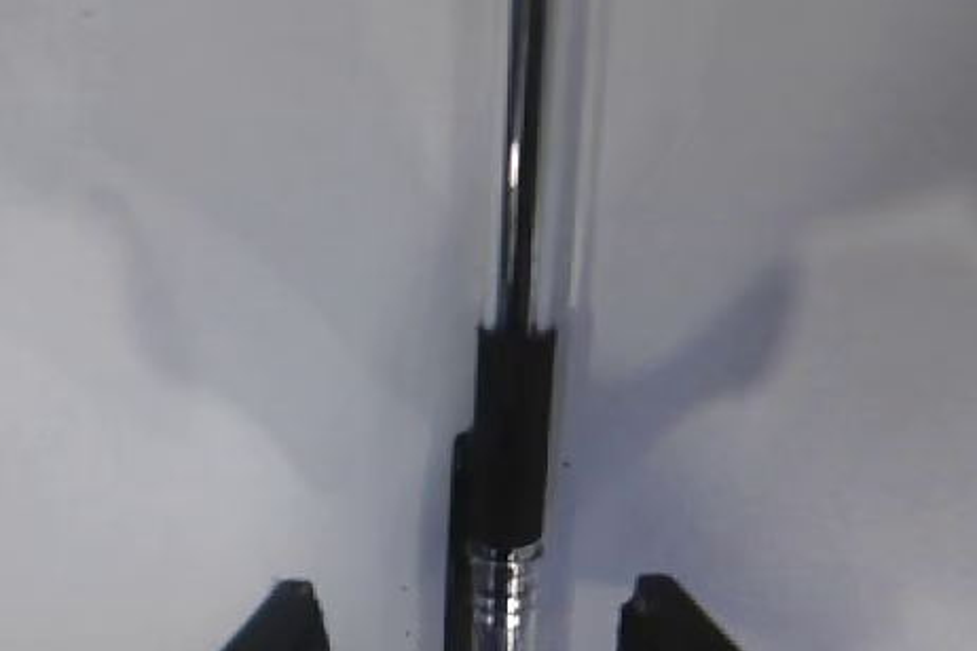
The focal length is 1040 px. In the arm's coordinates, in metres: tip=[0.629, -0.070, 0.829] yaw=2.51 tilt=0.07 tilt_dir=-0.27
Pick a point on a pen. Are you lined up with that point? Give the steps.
Pen: at (512, 455)
Where the gripper would land: (476, 511)
Offset right in the picture ≈ 0.005 m
Offset up in the picture ≈ 0.009 m
Picture right, in the arm's axes = (cos(yaw), sin(yaw)) = (cos(2.51), sin(2.51)) = (-0.807, 0.590)
Picture up, in the arm's axes = (-sin(yaw), cos(yaw)) = (-0.590, -0.807)
Move = offset right · picture right + offset up · picture up = 0.005 · (-0.807, 0.590) + 0.009 · (-0.590, -0.807) = (-0.009, -0.004) m
Goal = tip + move = (0.629, -0.070) + (-0.009, -0.004) = (0.620, -0.074) m
Distance to move = √((-0.009)² + (-0.004)²) = 0.010 m
Lined up (within 0.02 m)? 0.010 < 0.02, so yes
